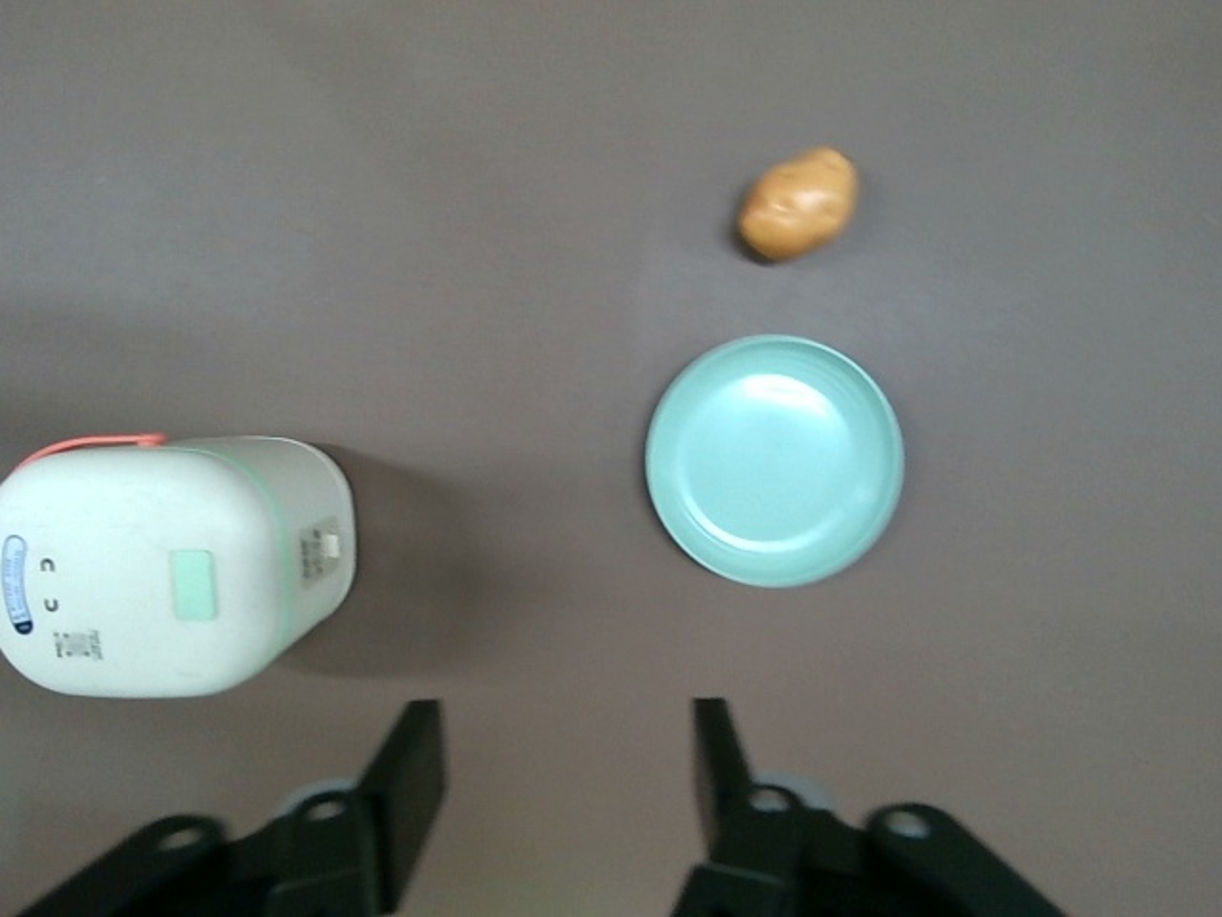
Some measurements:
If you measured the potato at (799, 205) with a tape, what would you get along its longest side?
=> Probably 92 millimetres.
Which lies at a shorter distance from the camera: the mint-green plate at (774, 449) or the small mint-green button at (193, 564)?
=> The small mint-green button, by the look of it.
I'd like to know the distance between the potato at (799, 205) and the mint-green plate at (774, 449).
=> Approximately 187 millimetres.
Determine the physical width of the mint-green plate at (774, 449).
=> Somewhere near 201 millimetres.
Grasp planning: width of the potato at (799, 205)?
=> I'd estimate 65 millimetres.
